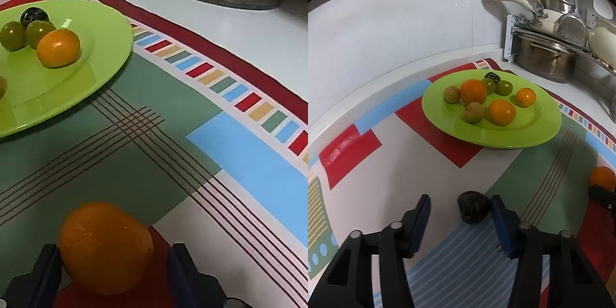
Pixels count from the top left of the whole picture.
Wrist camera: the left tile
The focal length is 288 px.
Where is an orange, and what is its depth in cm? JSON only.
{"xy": [106, 247], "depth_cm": 10.6}
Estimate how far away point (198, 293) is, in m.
0.084
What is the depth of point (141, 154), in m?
0.172
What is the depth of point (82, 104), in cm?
20.2
